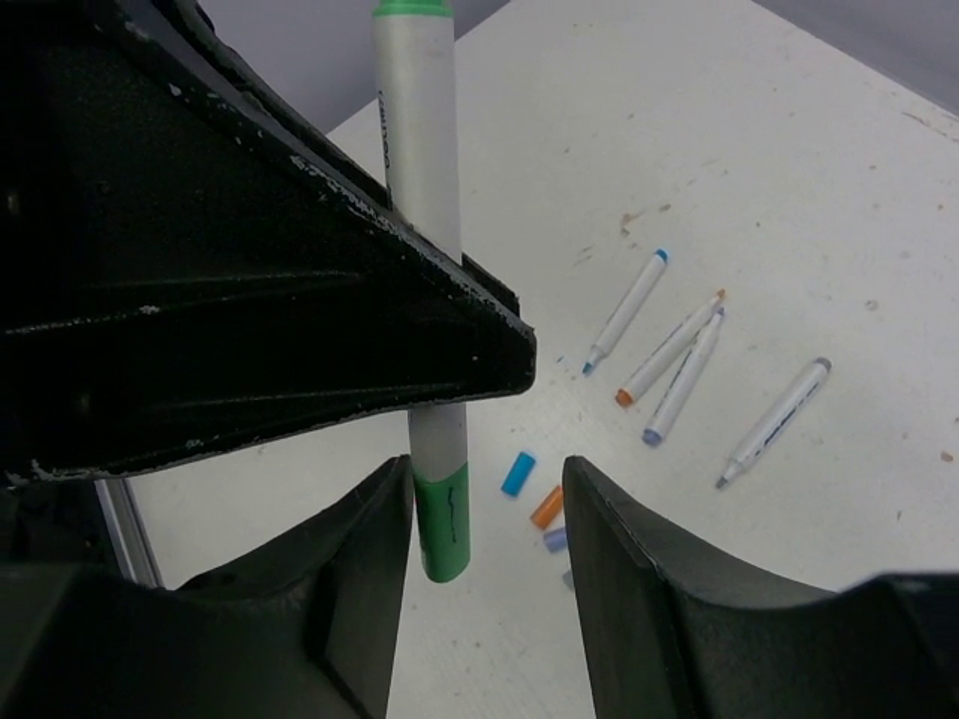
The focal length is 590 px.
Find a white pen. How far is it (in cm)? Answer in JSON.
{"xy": [800, 390], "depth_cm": 38.1}
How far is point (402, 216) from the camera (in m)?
0.099
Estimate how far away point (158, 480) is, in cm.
49.0
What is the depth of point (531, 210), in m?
0.499
